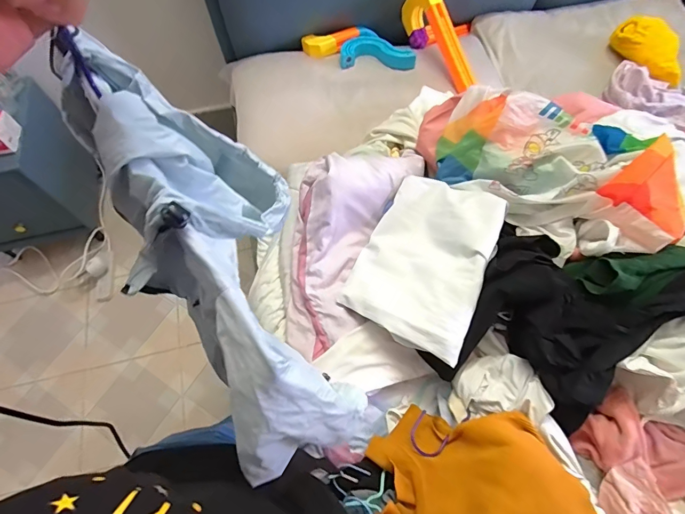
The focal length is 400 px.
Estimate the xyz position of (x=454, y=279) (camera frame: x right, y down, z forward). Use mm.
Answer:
(176, 36, 633)

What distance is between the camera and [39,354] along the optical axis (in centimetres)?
128.7

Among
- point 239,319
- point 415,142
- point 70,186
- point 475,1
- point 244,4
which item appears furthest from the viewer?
point 70,186

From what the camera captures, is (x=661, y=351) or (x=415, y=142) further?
(x=415, y=142)

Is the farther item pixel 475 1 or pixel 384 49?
pixel 475 1

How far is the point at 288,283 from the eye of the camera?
754 mm

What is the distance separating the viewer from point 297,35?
1.08 meters

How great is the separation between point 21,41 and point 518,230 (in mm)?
691

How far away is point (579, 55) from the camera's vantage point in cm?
102.7

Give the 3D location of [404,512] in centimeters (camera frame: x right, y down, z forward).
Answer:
(8.8, 36.1, 57.0)

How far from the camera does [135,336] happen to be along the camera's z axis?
1.27 meters

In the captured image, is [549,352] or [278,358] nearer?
[278,358]

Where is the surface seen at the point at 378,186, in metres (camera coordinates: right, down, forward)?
(0.063, -0.123, 0.706)

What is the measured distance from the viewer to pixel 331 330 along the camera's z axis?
0.68 metres

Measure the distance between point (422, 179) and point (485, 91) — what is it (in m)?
0.20

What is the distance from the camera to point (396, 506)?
571 mm

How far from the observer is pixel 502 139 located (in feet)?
2.32

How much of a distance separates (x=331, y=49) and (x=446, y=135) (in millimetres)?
441

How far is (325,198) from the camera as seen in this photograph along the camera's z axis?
0.69 meters

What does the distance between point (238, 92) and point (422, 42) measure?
0.48 metres

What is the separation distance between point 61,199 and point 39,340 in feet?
1.52

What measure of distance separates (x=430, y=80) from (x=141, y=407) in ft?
3.95

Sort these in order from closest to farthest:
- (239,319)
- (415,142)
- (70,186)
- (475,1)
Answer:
(239,319), (415,142), (475,1), (70,186)
